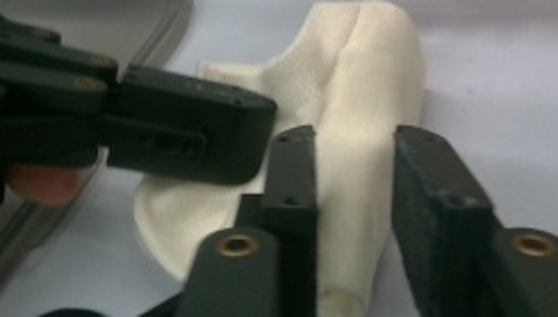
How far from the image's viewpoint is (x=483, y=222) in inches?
2.77

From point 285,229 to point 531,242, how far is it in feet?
0.118

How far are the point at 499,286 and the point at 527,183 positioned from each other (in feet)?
0.229

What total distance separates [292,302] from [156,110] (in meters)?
0.065

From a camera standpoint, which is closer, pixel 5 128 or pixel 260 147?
pixel 5 128

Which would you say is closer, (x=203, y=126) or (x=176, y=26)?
(x=203, y=126)

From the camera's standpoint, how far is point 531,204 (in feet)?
0.398

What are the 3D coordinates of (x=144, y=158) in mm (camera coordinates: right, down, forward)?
(-32, 0, 123)

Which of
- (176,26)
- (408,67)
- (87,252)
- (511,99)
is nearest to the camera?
(408,67)

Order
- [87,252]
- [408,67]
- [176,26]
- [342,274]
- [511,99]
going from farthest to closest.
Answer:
1. [176,26]
2. [87,252]
3. [511,99]
4. [408,67]
5. [342,274]

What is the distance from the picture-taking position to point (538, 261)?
0.065 metres

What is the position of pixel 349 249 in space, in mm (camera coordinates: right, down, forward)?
(13, 17, 93)

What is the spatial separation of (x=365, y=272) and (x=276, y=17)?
0.141m

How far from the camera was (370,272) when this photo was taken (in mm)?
95

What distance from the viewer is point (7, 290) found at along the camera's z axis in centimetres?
17.5

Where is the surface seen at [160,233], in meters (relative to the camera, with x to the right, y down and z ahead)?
(-0.027, 0.018, 0.119)

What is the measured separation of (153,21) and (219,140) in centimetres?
12.8

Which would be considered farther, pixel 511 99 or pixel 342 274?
pixel 511 99

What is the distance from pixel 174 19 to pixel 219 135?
11.8cm

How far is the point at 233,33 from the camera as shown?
0.213 metres

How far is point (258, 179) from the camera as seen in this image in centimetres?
12.6

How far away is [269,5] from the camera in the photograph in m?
0.214

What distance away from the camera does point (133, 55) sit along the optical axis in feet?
0.728
